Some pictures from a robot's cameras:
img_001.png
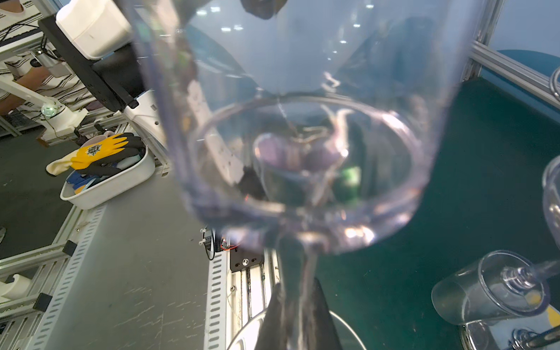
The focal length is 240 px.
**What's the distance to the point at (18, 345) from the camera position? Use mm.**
542

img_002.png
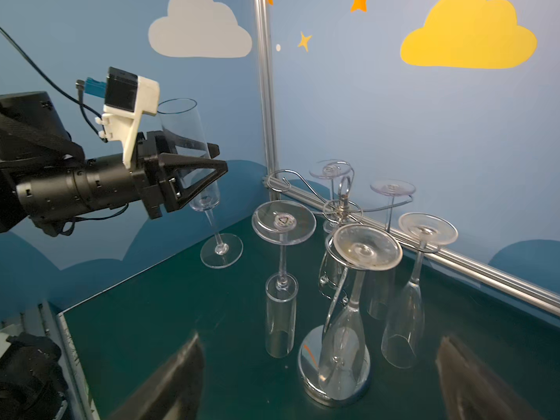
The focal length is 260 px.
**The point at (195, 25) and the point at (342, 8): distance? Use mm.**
405

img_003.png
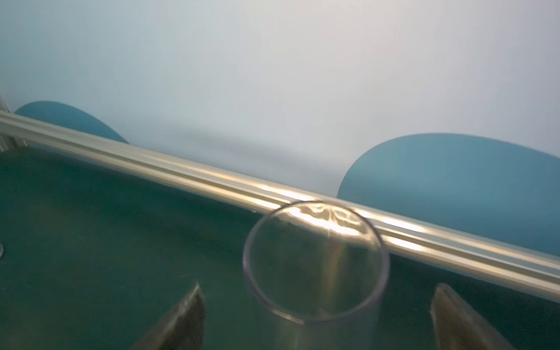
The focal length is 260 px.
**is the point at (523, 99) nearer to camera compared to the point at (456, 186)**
Yes.

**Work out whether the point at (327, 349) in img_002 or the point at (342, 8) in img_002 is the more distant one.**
point at (342, 8) in img_002

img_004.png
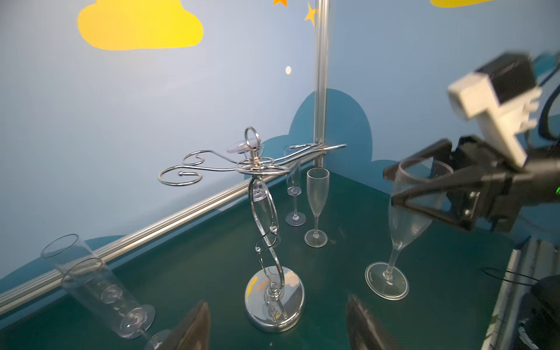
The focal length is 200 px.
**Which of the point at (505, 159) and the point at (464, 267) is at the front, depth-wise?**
point at (505, 159)

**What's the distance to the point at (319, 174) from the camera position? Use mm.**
490

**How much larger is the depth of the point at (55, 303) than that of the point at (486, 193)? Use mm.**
313

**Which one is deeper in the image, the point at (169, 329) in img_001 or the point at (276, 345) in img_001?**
point at (169, 329) in img_001

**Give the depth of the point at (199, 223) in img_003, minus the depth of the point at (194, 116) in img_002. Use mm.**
108

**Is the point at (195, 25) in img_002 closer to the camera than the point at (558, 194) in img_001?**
No.

